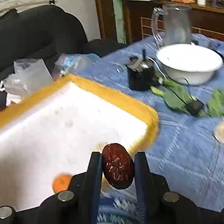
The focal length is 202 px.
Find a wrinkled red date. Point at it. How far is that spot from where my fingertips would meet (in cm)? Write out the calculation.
Where the fingertips would meet: at (117, 163), depth ≈ 12.9 cm
Wrinkled red date: at (118, 165), depth ≈ 10.9 cm
Ahead = object depth − fingertip depth = 10.9 − 12.9 = -2.0 cm
Right of the fingertips ≈ 0.0 cm
Down from the fingertips ≈ -0.4 cm
Straight-line distance = √(ahead² + right² + down²) = √((-2.0)² + 0.0² + (-0.4)²) = 2.0 cm
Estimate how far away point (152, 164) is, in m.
0.28
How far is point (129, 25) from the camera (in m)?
1.22
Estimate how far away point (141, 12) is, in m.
1.08
